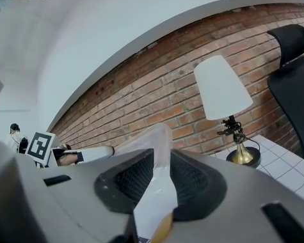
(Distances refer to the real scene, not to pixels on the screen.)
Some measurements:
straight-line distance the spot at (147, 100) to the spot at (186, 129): 11 inches
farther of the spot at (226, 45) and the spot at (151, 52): the spot at (151, 52)
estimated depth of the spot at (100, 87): 27 inches
